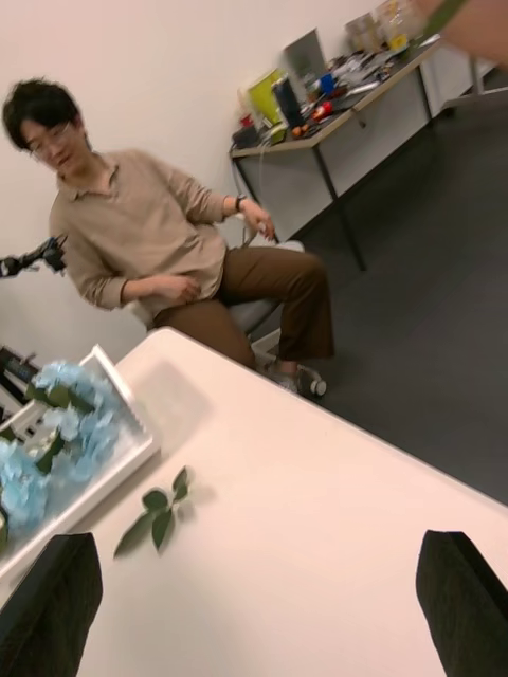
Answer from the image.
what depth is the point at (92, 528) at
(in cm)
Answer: 64.4
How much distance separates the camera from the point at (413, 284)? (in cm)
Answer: 186.4
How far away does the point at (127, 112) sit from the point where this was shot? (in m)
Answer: 2.006
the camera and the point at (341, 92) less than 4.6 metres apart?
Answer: yes
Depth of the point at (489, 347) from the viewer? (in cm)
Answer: 142.6
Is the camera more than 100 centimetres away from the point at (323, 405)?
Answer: yes
